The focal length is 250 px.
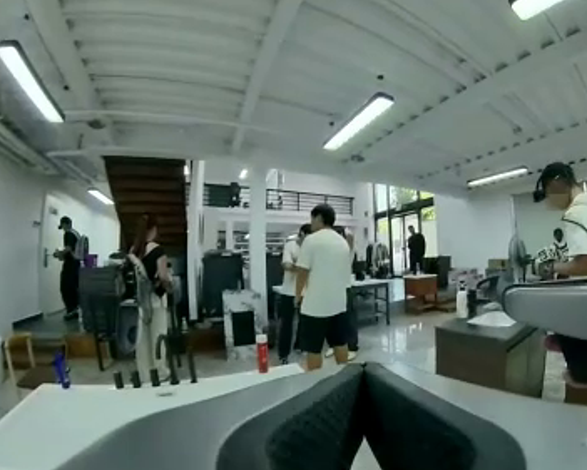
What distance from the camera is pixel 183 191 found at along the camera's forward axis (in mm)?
4305

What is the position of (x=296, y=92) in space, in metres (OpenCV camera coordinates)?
(-0.023, -1.434, 2.406)

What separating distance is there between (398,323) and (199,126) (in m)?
4.234

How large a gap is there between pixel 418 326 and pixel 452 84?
3.475 meters

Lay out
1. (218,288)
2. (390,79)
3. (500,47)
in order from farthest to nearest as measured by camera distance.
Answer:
(218,288) > (390,79) > (500,47)

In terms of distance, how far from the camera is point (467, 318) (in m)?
1.274

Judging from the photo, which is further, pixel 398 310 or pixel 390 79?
pixel 398 310

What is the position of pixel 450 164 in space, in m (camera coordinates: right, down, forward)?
(2.793, -1.331, 3.892)

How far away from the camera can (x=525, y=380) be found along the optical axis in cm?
93.6

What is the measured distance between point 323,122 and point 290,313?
2281mm

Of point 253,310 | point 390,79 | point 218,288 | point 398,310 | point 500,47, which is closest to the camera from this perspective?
point 500,47

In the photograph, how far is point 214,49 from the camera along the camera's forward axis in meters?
1.829

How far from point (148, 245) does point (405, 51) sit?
2900 millimetres

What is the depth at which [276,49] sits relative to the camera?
65.87 inches

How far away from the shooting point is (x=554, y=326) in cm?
9.3

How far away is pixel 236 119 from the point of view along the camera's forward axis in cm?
292.3

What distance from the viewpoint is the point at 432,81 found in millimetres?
1932

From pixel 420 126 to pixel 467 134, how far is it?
0.886 m

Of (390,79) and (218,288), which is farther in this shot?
(218,288)

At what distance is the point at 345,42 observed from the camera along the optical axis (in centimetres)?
167.6

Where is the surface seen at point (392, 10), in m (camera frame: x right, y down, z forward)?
(0.565, -1.557, 1.301)

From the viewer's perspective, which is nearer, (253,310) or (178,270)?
(253,310)

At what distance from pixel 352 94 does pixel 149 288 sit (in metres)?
2.730
